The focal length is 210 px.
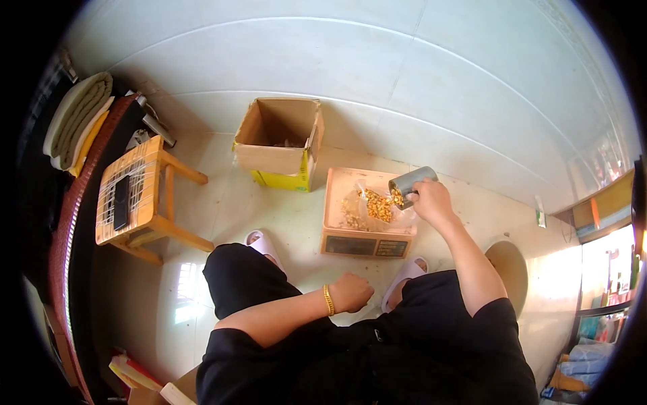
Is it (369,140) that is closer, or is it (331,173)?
(331,173)

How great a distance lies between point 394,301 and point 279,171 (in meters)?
0.606

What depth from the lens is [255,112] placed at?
629mm

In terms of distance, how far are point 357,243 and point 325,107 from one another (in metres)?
0.489

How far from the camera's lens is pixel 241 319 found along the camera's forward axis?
0.262m

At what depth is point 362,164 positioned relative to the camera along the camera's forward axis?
37.67 inches

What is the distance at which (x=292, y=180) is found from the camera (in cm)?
73.1

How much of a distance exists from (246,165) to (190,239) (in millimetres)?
293

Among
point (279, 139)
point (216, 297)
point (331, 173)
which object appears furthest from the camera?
point (279, 139)

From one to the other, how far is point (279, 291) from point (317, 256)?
1.355 ft

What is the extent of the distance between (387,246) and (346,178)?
28.3 cm

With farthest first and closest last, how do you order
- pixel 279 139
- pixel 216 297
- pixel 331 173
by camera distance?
1. pixel 279 139
2. pixel 331 173
3. pixel 216 297

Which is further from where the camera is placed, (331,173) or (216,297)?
(331,173)

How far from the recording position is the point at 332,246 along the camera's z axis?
72.4 centimetres

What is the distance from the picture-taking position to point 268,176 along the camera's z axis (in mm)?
738

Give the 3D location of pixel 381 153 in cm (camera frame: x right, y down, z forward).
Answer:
(22.9, -24.6, 89.8)

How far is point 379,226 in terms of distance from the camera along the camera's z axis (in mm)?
682

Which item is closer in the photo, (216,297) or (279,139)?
(216,297)

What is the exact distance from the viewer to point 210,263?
0.309 metres

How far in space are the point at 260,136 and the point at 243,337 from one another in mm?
718

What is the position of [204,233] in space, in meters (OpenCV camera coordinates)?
(-0.526, 0.106, 0.757)

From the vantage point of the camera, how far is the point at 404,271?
2.396ft

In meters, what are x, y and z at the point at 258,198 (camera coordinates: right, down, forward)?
(-0.294, -0.041, 0.822)
